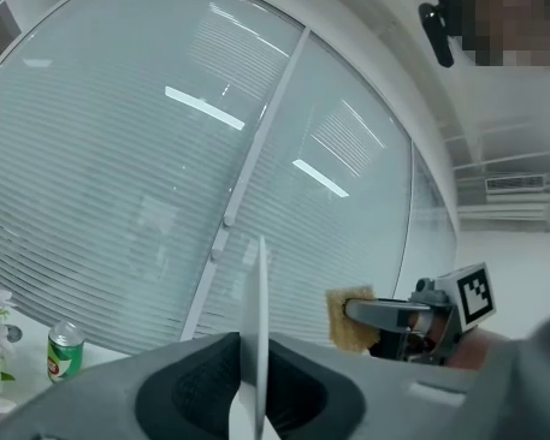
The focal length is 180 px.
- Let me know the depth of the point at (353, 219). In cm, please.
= 81
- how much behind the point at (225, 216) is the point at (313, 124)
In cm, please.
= 25
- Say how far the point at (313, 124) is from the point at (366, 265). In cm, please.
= 68
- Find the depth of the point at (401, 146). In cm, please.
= 120
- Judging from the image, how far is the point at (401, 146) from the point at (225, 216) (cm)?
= 138
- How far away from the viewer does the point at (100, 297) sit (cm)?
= 31
